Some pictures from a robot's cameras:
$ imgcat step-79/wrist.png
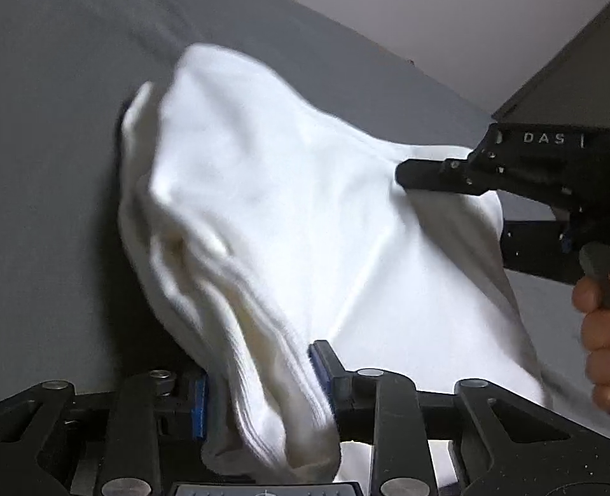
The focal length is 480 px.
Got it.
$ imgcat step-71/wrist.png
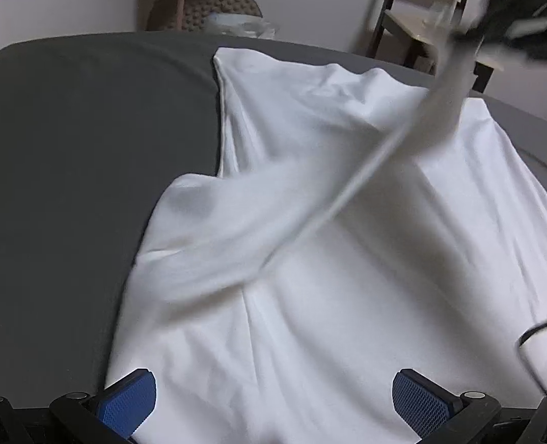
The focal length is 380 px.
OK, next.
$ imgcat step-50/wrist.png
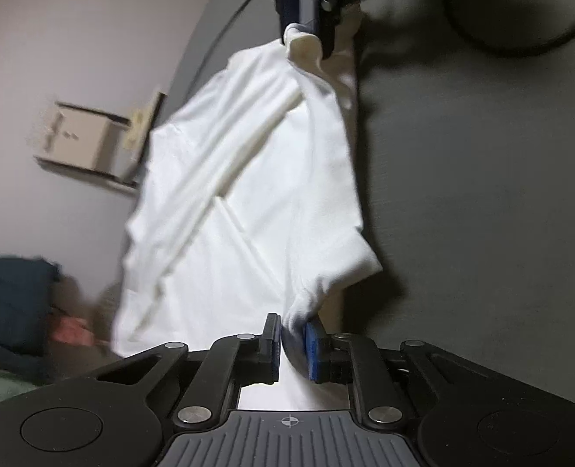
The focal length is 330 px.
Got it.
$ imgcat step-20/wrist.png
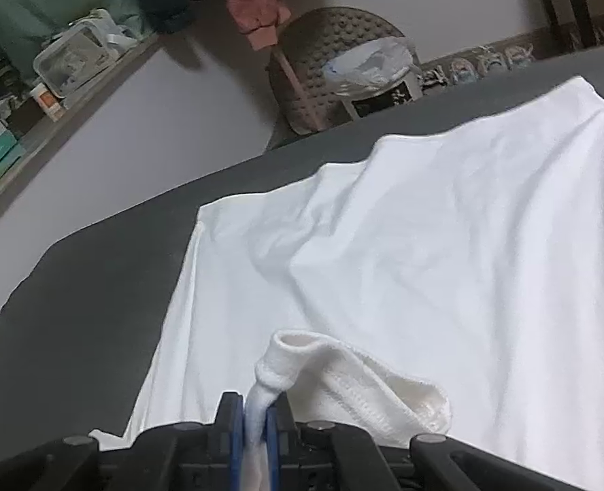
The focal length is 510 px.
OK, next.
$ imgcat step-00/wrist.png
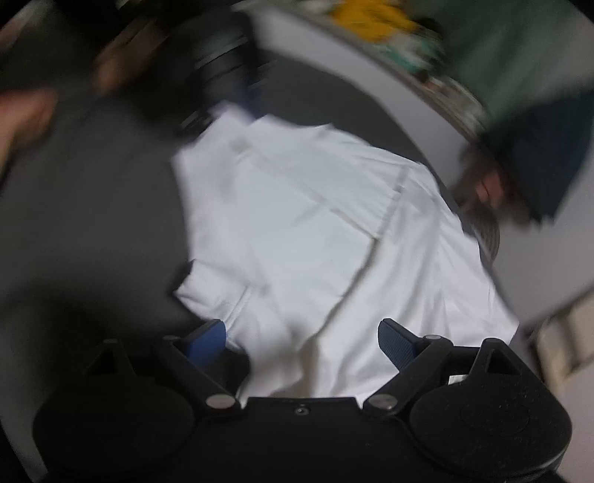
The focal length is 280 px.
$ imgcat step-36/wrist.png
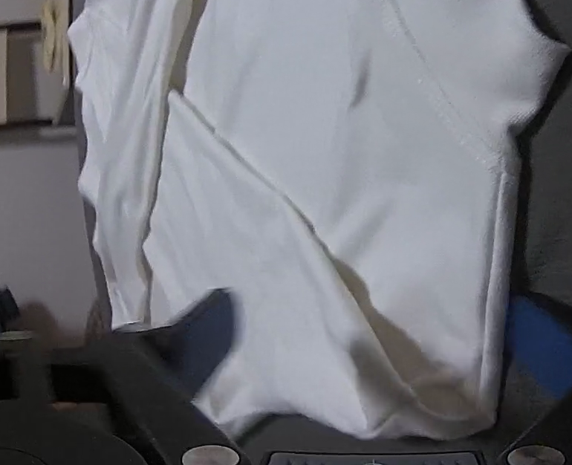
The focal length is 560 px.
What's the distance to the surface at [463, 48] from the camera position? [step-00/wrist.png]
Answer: 92.6cm.
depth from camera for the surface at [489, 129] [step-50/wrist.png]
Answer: 13.4cm.
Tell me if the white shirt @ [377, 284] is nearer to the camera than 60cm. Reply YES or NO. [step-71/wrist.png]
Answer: YES.
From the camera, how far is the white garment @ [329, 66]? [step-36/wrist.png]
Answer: 20.6cm.
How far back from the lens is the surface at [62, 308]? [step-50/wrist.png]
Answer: 133.6cm.
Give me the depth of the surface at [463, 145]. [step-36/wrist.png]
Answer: 15.4cm.
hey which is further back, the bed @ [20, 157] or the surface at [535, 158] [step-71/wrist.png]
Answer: The surface at [535, 158].
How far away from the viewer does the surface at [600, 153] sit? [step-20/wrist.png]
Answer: 33.1cm.
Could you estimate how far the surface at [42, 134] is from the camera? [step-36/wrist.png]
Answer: 171.0cm.
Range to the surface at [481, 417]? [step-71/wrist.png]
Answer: 7.5cm.
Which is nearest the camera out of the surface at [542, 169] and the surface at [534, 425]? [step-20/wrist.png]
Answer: The surface at [534, 425].
